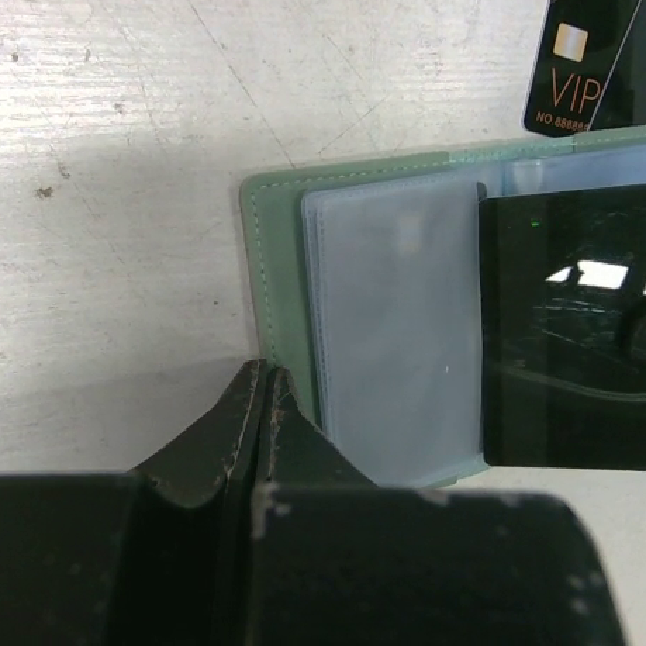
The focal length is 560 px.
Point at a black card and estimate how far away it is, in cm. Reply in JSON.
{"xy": [567, 259], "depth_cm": 14.9}
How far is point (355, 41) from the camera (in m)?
0.139
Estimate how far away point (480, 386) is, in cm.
16.6
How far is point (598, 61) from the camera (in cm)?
16.3
